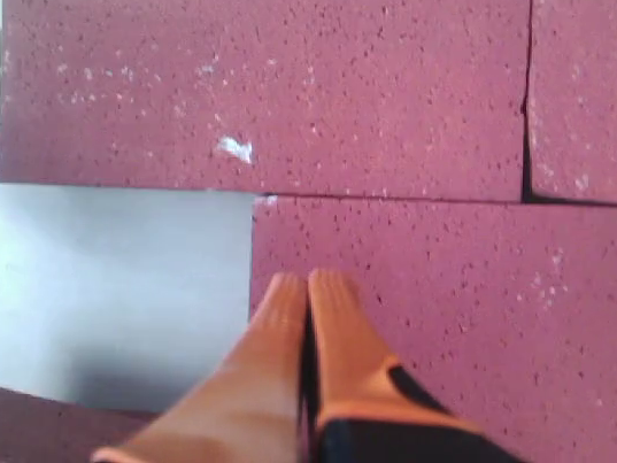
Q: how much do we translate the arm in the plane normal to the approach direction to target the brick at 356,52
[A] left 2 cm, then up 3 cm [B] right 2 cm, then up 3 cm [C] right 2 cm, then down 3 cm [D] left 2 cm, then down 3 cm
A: B
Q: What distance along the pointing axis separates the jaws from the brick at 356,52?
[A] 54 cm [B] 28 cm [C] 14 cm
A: C
